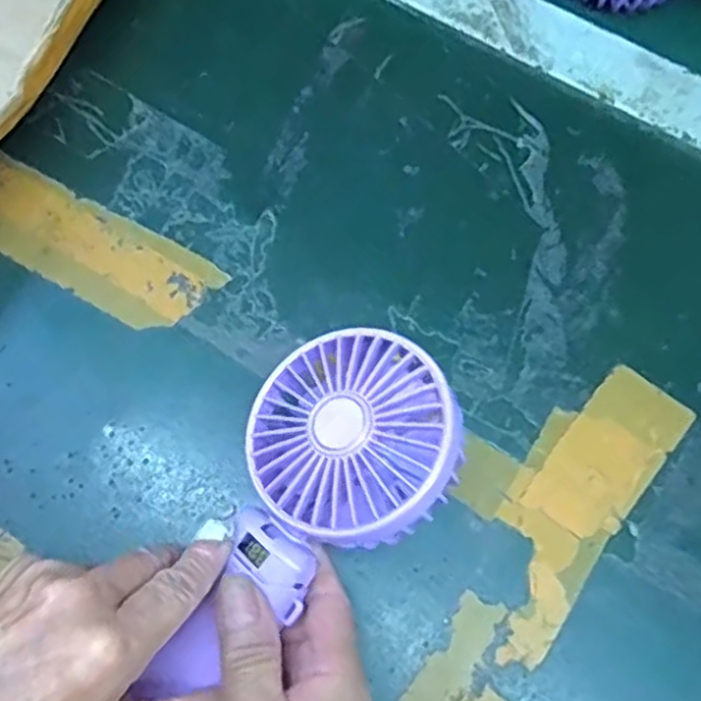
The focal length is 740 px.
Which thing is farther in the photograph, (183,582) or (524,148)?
(524,148)

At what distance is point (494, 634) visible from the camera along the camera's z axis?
13.24 inches

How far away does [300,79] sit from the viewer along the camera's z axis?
41.8 cm

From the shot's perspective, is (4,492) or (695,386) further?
(695,386)

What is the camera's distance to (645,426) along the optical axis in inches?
14.65

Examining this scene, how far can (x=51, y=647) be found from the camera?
223 mm

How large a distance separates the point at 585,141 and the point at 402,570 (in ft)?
0.816

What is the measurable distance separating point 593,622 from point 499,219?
20.4 cm

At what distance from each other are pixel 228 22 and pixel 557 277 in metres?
0.234

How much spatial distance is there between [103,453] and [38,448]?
32mm

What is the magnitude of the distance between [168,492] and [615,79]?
0.325m

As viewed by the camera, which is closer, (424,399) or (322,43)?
(424,399)

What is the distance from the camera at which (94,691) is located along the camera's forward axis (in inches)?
8.79

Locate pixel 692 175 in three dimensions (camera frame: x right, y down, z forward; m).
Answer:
(0.181, -0.093, 0.414)

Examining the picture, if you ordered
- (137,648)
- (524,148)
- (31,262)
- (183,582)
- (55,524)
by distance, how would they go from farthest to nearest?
(524,148)
(31,262)
(55,524)
(183,582)
(137,648)

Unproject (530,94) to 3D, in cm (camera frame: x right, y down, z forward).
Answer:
(9.8, -14.0, 42.1)

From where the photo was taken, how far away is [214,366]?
14.32 inches

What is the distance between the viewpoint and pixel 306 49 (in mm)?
424

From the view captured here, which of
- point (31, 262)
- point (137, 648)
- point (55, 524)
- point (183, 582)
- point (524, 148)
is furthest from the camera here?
point (524, 148)

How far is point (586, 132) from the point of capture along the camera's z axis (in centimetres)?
41.7

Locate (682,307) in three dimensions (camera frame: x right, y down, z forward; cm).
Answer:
(16.8, -2.1, 39.2)

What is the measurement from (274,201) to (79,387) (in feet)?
0.457

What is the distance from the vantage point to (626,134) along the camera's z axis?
1.373ft
